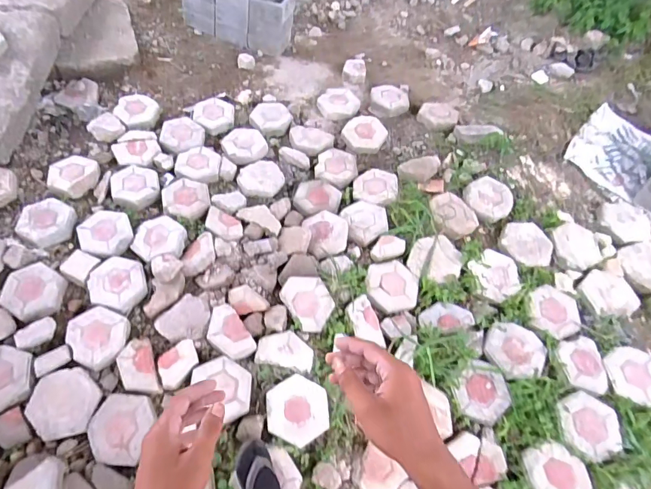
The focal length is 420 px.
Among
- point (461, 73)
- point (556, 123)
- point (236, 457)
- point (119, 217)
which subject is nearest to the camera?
point (236, 457)

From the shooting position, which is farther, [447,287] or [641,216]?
[641,216]

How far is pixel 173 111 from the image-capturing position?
2138mm

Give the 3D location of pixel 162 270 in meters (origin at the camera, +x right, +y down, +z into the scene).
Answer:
(-0.614, 0.098, 1.527)

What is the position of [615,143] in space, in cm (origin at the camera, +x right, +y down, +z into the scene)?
(139.6, -48.9, 219.0)

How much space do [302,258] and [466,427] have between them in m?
0.810

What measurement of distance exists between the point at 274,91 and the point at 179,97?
0.514 m

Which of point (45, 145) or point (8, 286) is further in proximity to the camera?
point (45, 145)

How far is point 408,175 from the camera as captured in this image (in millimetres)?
1880

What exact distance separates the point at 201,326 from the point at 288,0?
1.765 metres

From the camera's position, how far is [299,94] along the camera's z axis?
2.261m

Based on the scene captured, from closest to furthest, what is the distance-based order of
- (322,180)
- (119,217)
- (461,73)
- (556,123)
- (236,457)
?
(236,457), (119,217), (322,180), (556,123), (461,73)

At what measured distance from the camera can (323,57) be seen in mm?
2515

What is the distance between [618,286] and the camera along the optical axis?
1.785 metres

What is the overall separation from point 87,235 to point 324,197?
98.6cm

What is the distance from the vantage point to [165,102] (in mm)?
2149

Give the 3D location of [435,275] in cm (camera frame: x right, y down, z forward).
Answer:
(41.8, 12.1, 167.3)

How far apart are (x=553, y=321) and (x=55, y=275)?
6.182 ft

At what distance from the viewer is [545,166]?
2098mm

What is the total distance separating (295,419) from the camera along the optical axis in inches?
55.08

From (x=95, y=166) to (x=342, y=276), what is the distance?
1211 millimetres

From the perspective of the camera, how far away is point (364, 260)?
5.602ft
